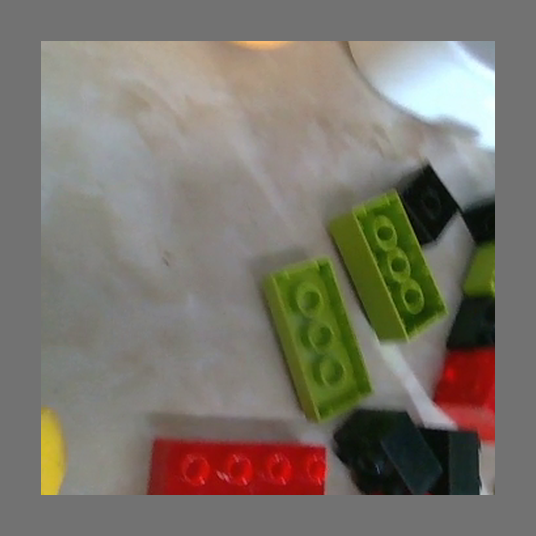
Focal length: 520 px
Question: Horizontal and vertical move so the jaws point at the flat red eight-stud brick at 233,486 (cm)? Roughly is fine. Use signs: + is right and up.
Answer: [-2, -8]

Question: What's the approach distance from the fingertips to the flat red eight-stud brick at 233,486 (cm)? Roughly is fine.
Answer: 5

